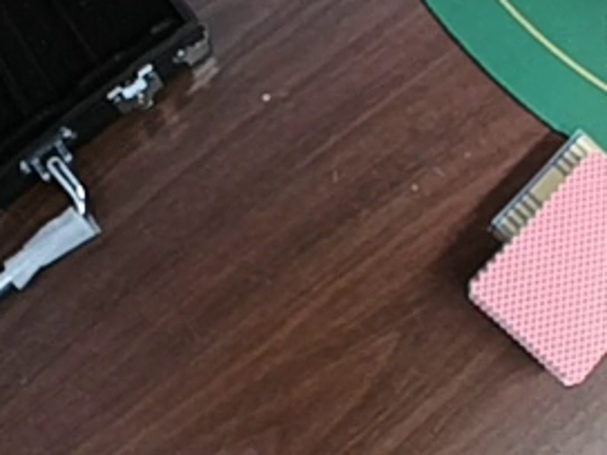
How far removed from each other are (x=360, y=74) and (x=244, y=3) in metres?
0.079

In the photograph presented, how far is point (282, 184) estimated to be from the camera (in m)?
0.376

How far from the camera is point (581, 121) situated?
364 millimetres

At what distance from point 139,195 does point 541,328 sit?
0.210 meters

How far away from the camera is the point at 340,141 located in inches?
14.87

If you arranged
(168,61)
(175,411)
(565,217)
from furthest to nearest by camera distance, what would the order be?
(168,61) > (175,411) > (565,217)

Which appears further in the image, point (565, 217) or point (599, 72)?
point (599, 72)

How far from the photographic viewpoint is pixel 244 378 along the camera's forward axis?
35.4 cm

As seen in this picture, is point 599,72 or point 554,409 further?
point 599,72

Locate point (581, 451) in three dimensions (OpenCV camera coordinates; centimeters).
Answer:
(13.1, 10.6, 32.6)

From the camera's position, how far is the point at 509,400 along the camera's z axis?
0.337 meters

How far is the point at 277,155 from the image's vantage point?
380 millimetres

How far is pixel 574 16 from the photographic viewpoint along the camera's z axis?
0.378 metres

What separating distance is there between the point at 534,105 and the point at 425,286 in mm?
110

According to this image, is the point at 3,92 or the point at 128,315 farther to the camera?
the point at 3,92

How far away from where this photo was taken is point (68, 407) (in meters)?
0.361

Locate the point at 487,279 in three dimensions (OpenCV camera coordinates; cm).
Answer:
(7.9, 2.2, 31.7)

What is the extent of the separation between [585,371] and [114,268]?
23.3 cm

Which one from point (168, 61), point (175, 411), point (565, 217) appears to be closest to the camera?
point (565, 217)

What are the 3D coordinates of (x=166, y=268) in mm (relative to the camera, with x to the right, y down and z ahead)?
(-69, 20, 372)

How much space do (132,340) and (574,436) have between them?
22.1 cm

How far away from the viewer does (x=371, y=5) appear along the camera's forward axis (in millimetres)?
395

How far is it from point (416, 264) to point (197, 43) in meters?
0.159
